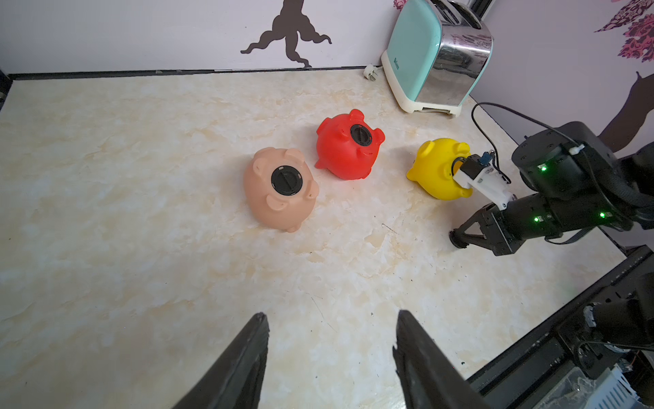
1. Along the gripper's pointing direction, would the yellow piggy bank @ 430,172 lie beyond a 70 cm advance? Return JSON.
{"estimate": false}
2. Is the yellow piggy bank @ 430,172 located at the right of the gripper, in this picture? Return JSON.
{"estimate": true}
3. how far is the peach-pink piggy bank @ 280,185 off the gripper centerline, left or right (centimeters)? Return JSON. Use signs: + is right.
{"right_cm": -6.8}
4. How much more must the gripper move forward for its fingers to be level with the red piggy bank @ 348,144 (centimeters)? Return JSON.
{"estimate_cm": 31.6}
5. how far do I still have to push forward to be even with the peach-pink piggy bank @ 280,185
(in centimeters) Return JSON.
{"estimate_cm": 22.5}
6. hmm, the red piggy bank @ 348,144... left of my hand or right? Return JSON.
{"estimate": "right"}
